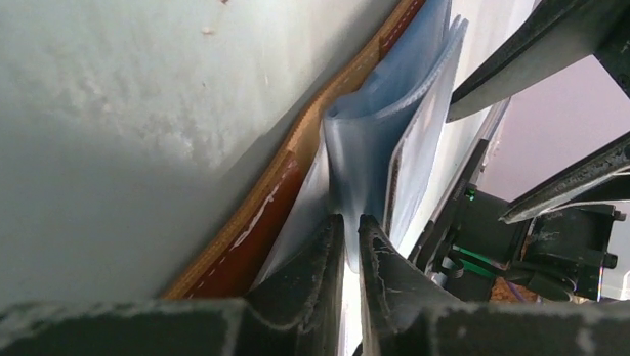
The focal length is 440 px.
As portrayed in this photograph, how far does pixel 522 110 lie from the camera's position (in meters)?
0.667

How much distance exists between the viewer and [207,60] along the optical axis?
74mm

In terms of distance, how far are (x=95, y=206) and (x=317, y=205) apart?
63mm

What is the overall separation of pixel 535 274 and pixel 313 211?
34.2 centimetres

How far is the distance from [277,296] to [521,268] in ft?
1.236

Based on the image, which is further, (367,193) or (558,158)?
(558,158)

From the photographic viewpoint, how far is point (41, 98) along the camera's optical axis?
0.175ft

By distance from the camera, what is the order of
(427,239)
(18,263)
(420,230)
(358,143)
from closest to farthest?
(18,263) → (358,143) → (420,230) → (427,239)

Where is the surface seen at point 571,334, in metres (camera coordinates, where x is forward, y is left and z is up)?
(0.030, -0.019, -0.011)

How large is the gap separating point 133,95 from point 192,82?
11mm

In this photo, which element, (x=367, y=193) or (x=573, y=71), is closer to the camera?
(x=367, y=193)

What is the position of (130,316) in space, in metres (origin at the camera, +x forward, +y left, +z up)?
(0.034, 0.014, -0.010)

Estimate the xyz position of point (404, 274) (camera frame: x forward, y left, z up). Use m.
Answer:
(0.089, -0.018, -0.020)

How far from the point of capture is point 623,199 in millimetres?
157

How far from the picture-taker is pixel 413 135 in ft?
0.428

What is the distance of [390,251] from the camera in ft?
0.342

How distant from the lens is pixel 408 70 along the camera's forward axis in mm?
125

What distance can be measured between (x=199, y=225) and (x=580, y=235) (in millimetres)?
384

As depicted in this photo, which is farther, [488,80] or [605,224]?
[605,224]

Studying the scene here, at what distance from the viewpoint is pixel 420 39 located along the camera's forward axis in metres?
0.127

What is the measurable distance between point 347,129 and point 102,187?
0.201 feet

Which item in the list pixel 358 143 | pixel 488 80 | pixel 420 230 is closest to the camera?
pixel 358 143

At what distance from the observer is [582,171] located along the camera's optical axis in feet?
0.442
